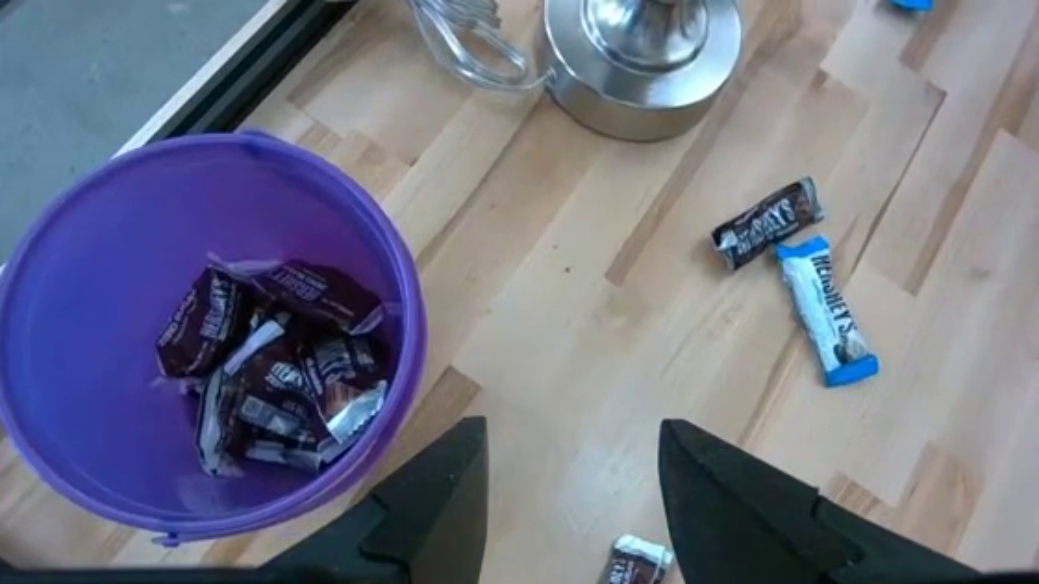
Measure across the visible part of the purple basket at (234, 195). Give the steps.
True span: about 14.8 cm
Edges: (96, 173), (317, 505)
Span in pixels = sqrt((317 - 96)^2 + (505 - 173)^2) = 399 px
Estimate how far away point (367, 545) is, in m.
0.062
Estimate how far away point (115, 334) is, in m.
0.258
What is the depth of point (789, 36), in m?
0.416
